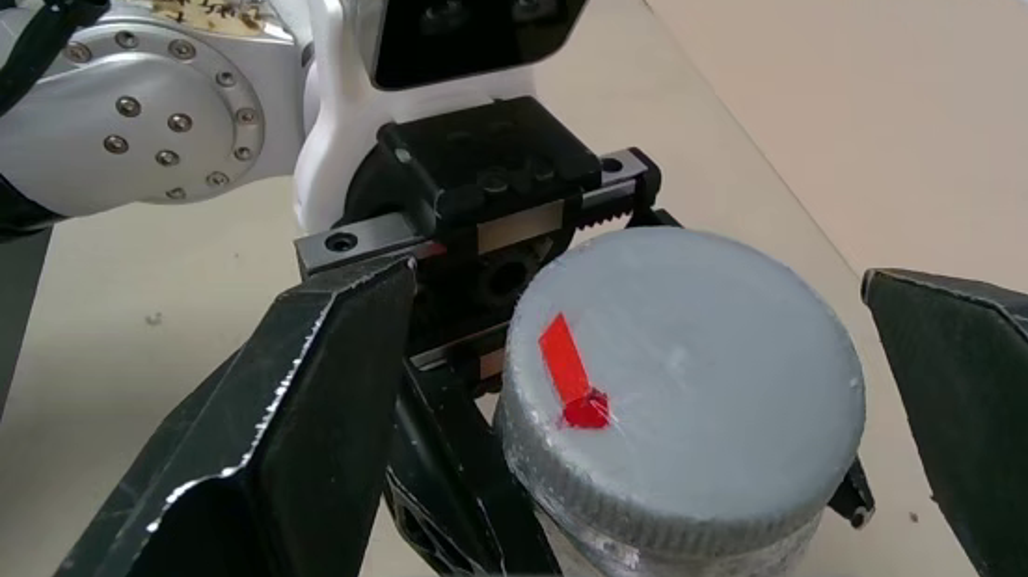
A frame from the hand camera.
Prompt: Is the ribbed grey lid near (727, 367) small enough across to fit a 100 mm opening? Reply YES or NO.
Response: YES

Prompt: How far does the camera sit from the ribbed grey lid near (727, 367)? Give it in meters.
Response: 0.094 m

